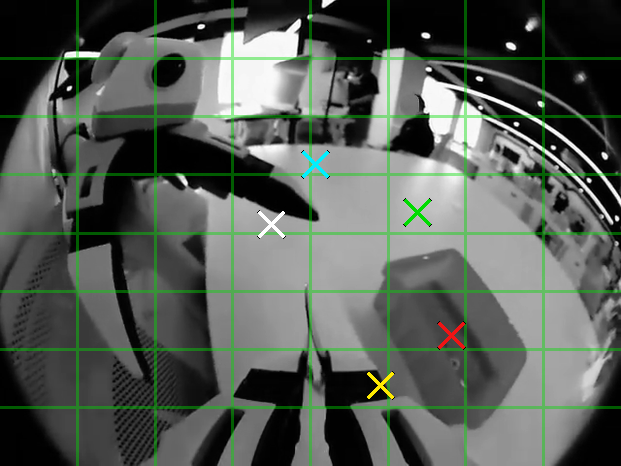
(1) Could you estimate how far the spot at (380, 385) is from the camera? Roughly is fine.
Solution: 6 cm
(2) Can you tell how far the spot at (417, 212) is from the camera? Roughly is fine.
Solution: 38 cm
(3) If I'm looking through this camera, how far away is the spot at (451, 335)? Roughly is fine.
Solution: 18 cm
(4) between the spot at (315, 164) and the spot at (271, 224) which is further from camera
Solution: the spot at (315, 164)
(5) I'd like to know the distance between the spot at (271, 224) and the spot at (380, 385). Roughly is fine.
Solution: 25 cm
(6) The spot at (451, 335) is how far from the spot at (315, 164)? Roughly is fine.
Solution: 47 cm
